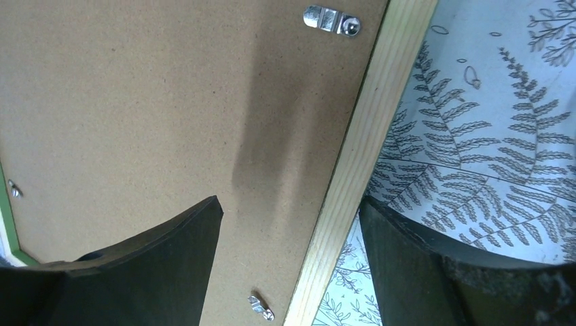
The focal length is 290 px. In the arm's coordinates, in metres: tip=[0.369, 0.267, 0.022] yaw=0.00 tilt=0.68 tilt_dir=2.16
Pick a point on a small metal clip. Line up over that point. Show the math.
Small metal clip: pixel (329, 20)
Going straight down, the gripper lands at: (290, 201)
Gap right in the image ~ 0.018 m
Gap up in the image ~ 0.083 m
Image right, in the arm's axes = (cos(yaw), sin(yaw)) = (cos(0.00), sin(0.00)) = (1.000, 0.000)
Image up, in the arm's axes = (-sin(yaw), cos(yaw)) = (0.000, 1.000)
Move = gap right * image right + gap up * image up = 0.018 * (1.000, 0.000) + 0.083 * (0.000, 1.000) = (0.018, 0.083) m
New position = tip + move = (0.369, 0.267) + (0.018, 0.083) = (0.387, 0.350) m
Length of the move = sqrt(0.018**2 + 0.083**2) = 0.085 m
Lined up already (within 0.02 m)? 0.085 >= 0.02, so no
